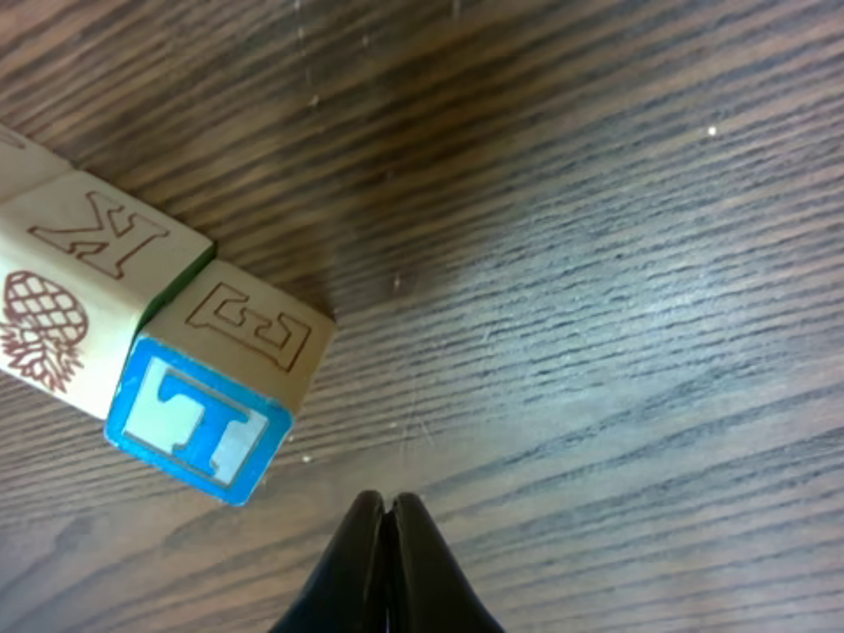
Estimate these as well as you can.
[INFO] the blue-faced block grip opening: 29 millimeters.
[INFO] the blue-faced block camera distance: 102 millimeters.
[INFO] length (the blue-faced block): 41 millimeters.
